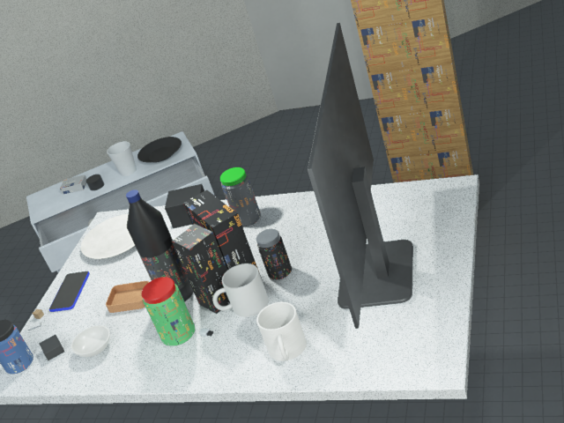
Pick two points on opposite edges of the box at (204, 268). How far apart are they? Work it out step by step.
True size ≈ 9.7 cm
Edge pixels: (186, 276), (224, 260)
Size in pixels = sqrt((224 - 186)^2 + (276 - 260)^2) = 41 px
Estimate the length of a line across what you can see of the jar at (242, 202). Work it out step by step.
True size ≈ 16.1 cm
Edge pixels: (230, 168), (251, 225)
Size in pixels = sqrt((251 - 230)^2 + (225 - 168)^2) = 61 px
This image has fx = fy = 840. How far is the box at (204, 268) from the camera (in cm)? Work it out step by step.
Distance from the camera = focal length * true size / size in pixels = 840 * 9.7 / 41 = 198.7 cm
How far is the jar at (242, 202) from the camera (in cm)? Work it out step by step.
Distance from the camera = focal length * true size / size in pixels = 840 * 16.1 / 61 = 221.7 cm
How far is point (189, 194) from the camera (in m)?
2.327
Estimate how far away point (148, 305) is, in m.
1.867
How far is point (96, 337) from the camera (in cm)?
202.3
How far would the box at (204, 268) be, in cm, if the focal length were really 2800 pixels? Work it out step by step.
Distance from the camera = focal length * true size / size in pixels = 2800 * 9.7 / 41 = 662.4 cm
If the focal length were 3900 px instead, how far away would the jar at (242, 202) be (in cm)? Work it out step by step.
Distance from the camera = focal length * true size / size in pixels = 3900 * 16.1 / 61 = 1029.3 cm
